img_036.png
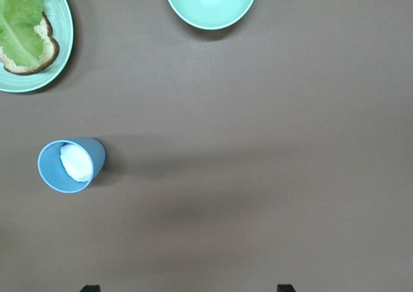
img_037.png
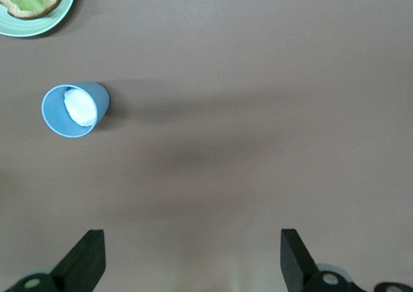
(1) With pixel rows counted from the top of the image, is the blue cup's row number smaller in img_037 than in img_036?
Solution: Yes.
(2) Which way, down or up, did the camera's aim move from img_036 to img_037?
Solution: Down.
